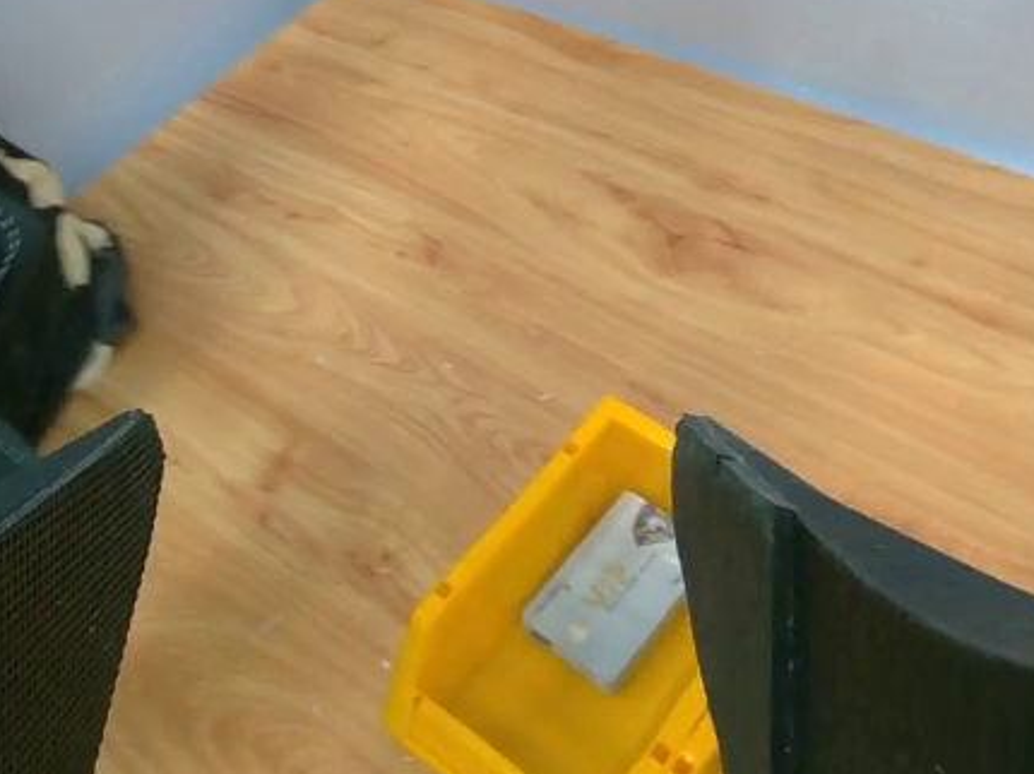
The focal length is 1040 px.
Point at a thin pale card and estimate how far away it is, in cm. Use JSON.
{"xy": [597, 614], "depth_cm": 48.5}
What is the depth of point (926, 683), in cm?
7.1
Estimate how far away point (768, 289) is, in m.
0.620
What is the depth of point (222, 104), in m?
0.821
